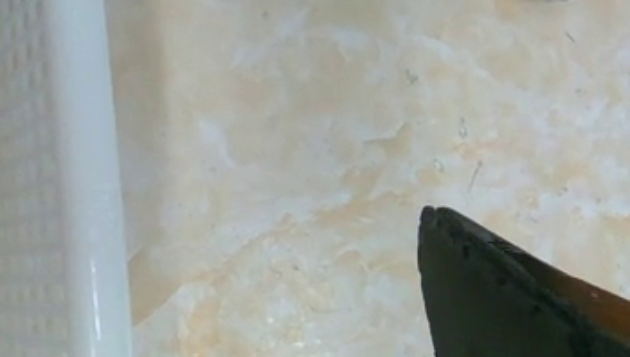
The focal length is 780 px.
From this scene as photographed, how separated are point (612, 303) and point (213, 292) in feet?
0.851

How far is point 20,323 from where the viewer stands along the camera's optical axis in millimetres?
262

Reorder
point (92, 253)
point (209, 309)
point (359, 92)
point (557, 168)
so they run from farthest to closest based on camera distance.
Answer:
point (557, 168)
point (359, 92)
point (209, 309)
point (92, 253)

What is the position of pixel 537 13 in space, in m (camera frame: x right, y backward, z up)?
(0.119, -0.444, 0.091)

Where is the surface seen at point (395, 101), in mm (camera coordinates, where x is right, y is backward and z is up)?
(38, -400, 39)

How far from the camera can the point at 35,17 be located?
0.238m

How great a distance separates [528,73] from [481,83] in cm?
3.1

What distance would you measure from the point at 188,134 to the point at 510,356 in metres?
0.256

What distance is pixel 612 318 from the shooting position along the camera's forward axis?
10.1 centimetres

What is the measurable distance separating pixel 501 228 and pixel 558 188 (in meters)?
0.043

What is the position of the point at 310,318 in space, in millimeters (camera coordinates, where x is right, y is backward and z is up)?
(-4, -368, -64)

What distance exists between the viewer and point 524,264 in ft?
0.395

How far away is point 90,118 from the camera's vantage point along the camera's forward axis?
0.754ft

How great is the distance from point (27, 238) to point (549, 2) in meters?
0.320

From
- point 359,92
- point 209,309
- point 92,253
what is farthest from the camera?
point 359,92

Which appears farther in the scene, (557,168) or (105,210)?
(557,168)

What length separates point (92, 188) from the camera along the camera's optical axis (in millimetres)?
227

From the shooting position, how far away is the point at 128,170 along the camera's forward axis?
0.338 meters

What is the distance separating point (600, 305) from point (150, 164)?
26.2 cm

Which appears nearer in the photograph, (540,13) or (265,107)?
(265,107)

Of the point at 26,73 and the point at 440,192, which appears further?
the point at 440,192

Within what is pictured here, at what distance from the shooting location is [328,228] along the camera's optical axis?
1.235 ft

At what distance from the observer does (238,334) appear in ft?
1.155
